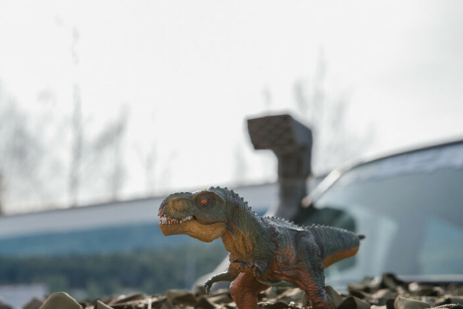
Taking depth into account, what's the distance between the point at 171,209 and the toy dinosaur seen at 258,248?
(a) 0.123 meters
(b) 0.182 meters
a
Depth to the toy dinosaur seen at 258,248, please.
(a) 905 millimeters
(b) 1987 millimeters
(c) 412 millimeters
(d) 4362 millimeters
a
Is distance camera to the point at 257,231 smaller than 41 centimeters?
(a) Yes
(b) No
b
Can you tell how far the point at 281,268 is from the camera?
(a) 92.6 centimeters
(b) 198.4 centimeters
a
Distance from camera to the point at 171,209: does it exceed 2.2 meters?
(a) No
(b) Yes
a
